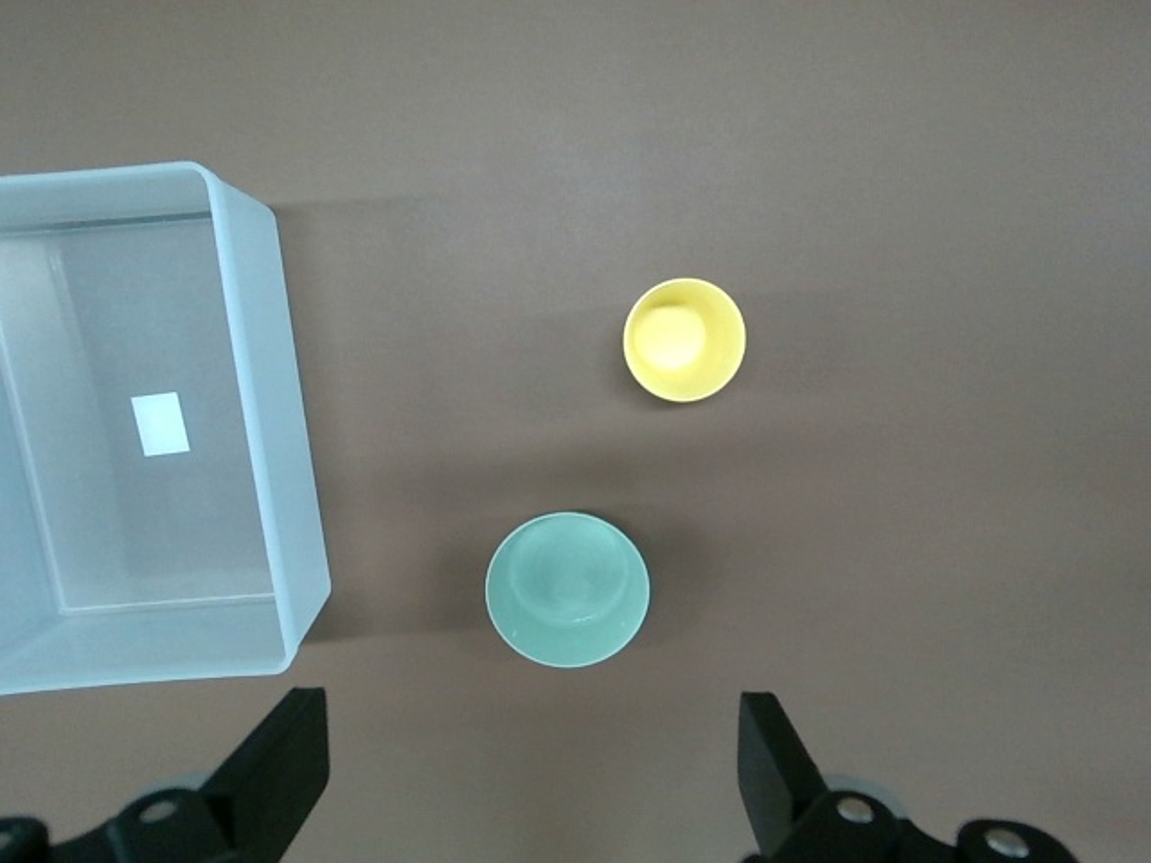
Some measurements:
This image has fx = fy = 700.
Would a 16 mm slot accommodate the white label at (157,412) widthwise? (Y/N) N
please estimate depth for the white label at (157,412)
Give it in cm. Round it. 53 cm, roughly.
